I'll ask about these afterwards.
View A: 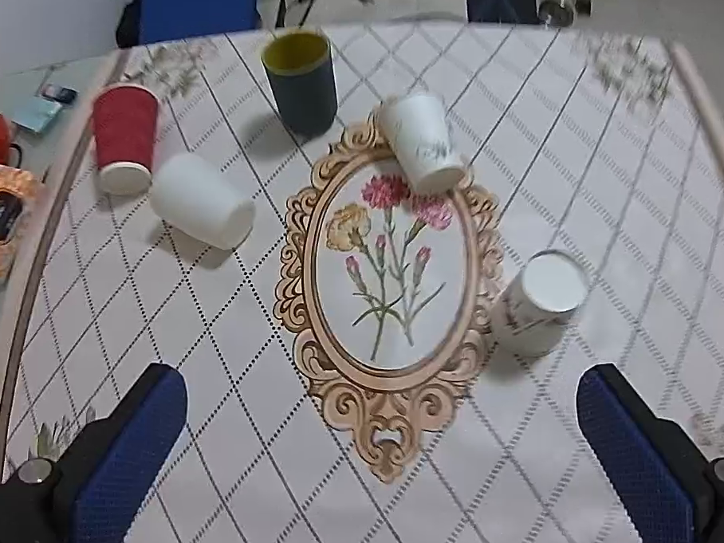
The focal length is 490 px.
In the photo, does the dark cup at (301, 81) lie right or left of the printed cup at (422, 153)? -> left
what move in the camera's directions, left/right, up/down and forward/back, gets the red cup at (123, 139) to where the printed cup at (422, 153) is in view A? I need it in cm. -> 34.0 right; 2.9 down; 3.0 back
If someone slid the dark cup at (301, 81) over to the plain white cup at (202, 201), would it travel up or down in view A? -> down
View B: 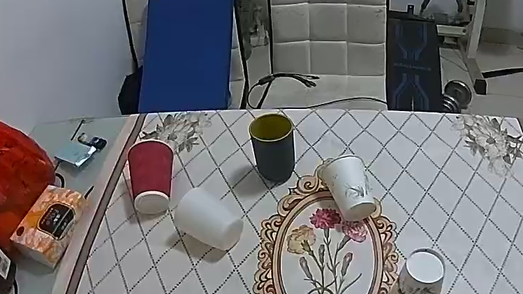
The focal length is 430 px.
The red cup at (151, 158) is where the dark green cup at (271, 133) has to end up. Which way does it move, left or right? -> left
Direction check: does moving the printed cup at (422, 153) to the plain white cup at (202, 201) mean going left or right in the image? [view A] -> left
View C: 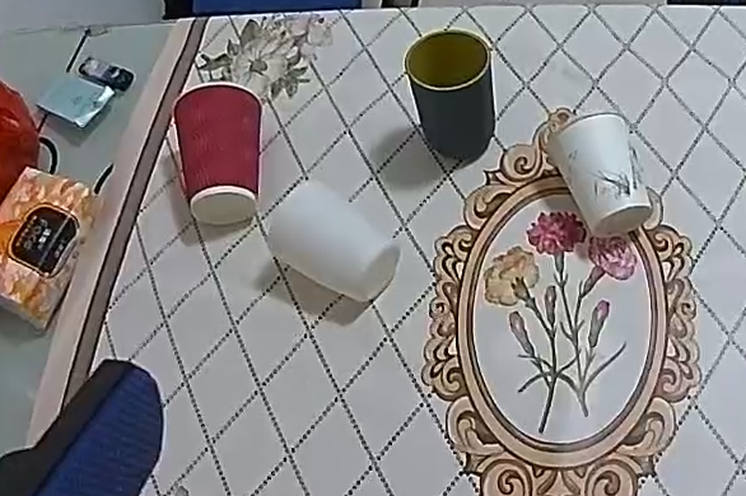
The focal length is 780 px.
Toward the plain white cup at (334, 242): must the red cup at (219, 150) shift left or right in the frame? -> right
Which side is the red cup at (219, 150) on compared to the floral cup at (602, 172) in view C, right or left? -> left
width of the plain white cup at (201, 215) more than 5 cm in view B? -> yep
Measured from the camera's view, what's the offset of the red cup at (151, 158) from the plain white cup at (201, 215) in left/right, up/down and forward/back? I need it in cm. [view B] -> 11.7 left; 10.1 up; 7.8 forward
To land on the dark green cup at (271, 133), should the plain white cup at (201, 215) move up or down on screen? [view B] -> up
